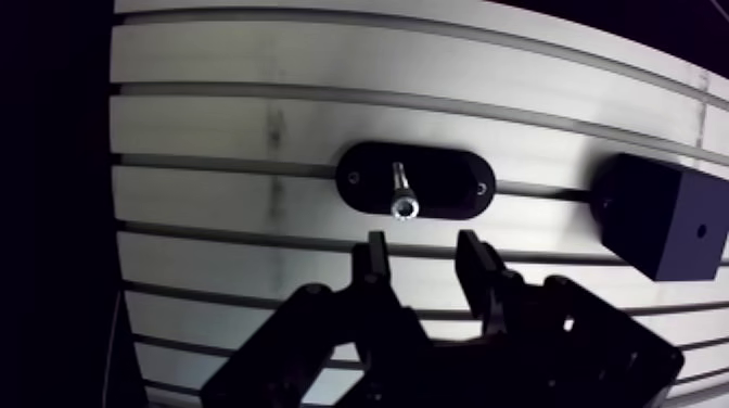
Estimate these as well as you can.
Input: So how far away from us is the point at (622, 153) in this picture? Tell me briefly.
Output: Around 262 mm.
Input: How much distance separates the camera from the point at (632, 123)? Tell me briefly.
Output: It's roughly 258 mm from the lens.
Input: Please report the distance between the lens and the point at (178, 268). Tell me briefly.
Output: It's 286 mm away.
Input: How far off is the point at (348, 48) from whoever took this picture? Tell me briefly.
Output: The camera is 246 mm from the point at (348, 48).
